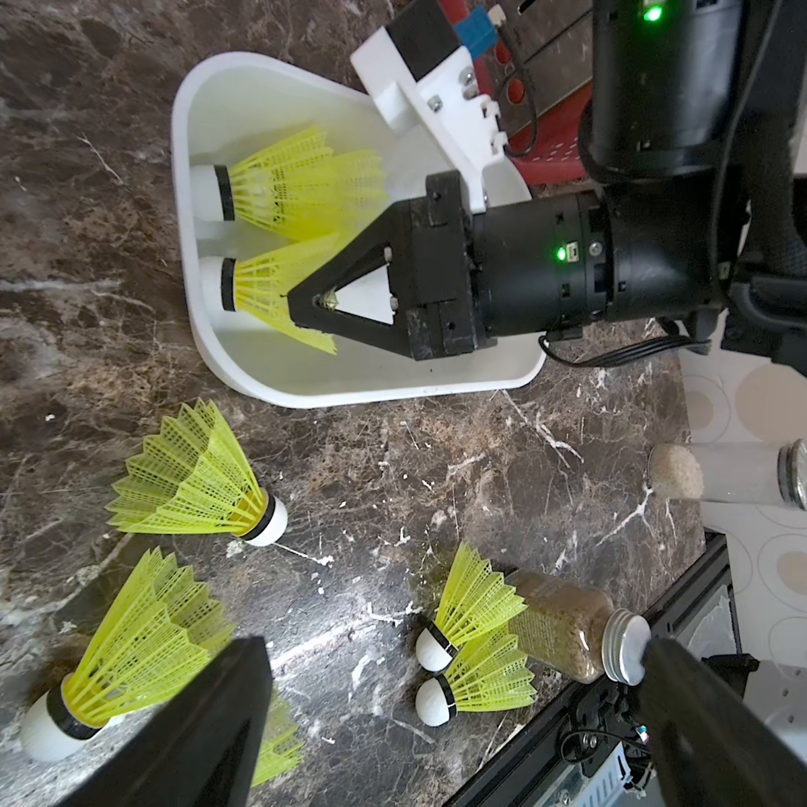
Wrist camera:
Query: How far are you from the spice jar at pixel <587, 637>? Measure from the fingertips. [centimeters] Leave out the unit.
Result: 25.5
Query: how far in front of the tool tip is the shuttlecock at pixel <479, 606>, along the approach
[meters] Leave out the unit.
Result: 0.156
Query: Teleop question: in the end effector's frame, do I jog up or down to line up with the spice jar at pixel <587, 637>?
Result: down
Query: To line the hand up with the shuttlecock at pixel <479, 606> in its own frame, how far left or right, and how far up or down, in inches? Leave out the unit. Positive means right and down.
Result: 0.8, 6.7
